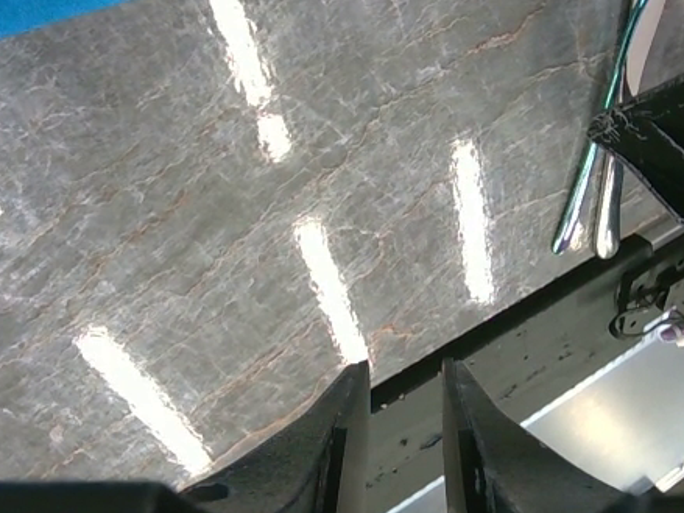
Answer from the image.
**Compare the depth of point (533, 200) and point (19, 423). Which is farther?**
Point (533, 200) is deeper.

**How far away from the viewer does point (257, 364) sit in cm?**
Roughly 29 cm from the viewpoint.

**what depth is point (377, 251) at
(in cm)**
Maybe 28 cm.

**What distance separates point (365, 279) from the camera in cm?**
Around 29 cm.

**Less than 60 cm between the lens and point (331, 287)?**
yes

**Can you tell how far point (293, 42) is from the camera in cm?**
21 cm, roughly.

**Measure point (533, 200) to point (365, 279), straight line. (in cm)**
My estimate is 10 cm.

